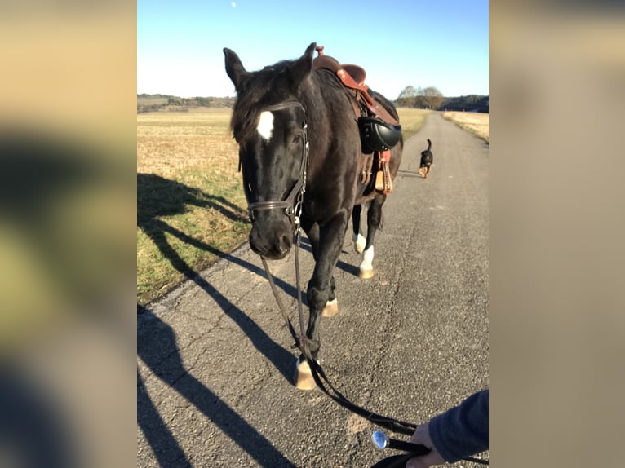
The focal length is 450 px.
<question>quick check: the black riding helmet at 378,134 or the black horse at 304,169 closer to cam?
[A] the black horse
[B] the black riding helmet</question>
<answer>A</answer>
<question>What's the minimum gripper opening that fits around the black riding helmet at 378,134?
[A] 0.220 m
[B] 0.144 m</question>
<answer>A</answer>
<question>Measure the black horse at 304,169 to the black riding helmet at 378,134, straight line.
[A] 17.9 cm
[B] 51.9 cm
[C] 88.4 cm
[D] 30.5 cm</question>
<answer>C</answer>
